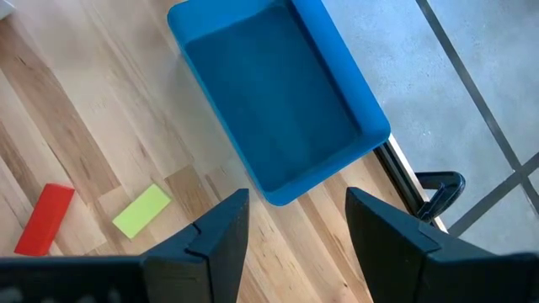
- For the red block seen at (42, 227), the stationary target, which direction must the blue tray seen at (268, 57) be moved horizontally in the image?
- left
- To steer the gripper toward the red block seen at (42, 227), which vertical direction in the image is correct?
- down
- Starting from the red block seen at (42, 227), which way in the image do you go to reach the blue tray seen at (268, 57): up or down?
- up
